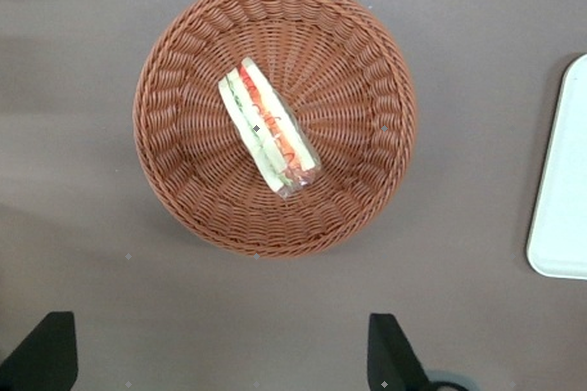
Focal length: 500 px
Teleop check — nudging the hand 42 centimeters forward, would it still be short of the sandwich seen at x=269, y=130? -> No
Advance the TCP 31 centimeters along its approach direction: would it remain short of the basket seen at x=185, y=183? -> Yes
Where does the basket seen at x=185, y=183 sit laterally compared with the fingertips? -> 7 centimeters to the left
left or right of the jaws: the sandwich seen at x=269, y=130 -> Right
